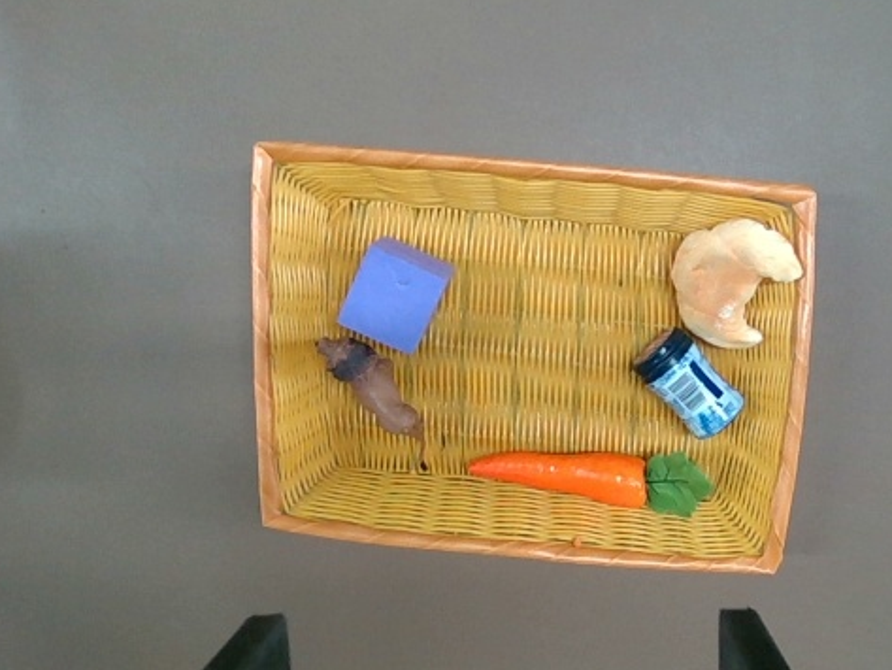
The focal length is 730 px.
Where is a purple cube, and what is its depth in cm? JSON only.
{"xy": [396, 287], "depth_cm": 51.2}
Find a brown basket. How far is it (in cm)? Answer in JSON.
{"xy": [561, 250], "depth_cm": 56.3}
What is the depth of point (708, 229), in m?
0.531
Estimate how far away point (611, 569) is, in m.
0.606
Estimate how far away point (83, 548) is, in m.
0.614
